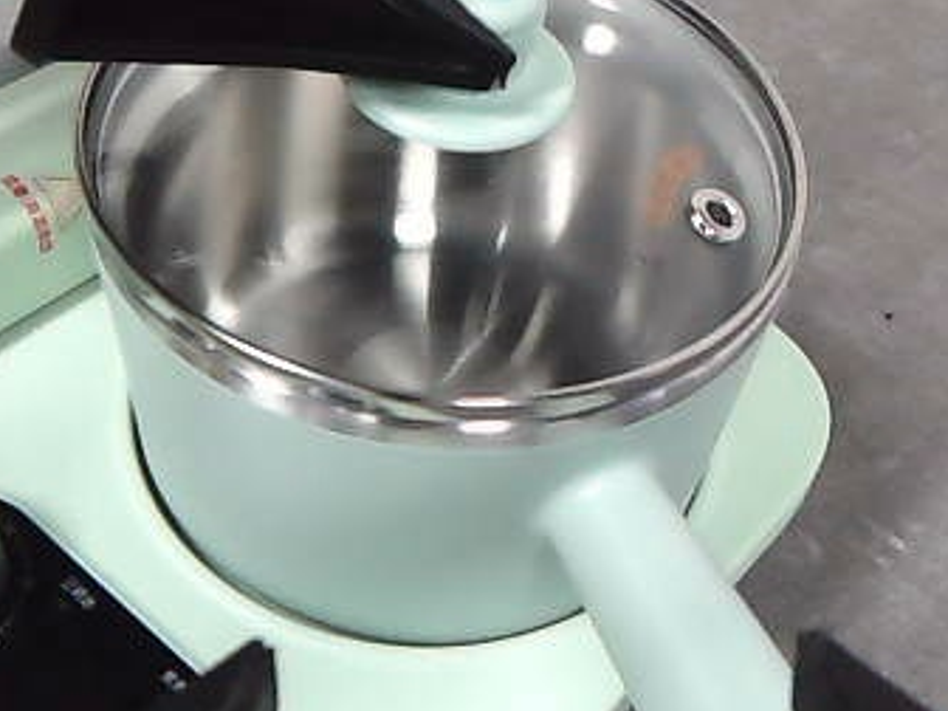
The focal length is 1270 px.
which direction should the robot hand go, and how much, to face the small steam vent @ x=712, y=213 straight on
A rough figure will do. Reply in plain English.

0.04 metres right and 0.01 metres up in the end effector's frame.

